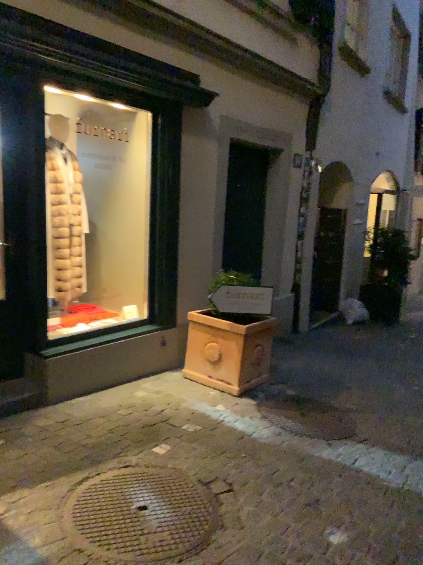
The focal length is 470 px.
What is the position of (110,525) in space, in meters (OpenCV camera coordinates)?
(-0.43, 1.06, 2.00)

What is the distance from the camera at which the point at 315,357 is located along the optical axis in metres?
4.92

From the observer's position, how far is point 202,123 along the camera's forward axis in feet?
13.7

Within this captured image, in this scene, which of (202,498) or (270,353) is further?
(270,353)

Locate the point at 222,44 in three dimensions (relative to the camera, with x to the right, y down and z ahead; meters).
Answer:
(0.10, -2.03, 4.10)

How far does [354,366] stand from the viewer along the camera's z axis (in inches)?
185

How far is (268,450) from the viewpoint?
2781 millimetres

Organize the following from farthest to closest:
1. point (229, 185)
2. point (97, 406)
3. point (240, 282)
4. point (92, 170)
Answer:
point (229, 185), point (92, 170), point (240, 282), point (97, 406)

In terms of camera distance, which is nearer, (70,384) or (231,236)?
(70,384)

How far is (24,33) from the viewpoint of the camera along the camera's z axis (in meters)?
2.67

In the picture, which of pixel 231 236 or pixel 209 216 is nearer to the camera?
pixel 209 216

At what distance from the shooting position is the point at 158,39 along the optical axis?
3578 millimetres

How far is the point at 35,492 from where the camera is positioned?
217 cm

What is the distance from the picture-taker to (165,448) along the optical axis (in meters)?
2.70

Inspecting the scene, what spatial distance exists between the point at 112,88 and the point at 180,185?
3.55ft

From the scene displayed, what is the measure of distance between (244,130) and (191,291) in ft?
5.57

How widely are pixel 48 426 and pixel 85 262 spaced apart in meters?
1.68

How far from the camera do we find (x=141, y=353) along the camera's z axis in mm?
3848

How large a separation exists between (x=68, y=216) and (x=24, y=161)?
783mm

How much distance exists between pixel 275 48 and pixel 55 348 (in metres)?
3.70

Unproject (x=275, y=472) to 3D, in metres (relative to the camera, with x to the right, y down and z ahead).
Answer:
(0.35, 1.06, 2.53)

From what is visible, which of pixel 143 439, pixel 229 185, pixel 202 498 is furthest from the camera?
pixel 229 185

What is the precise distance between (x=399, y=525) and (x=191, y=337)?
6.93 ft
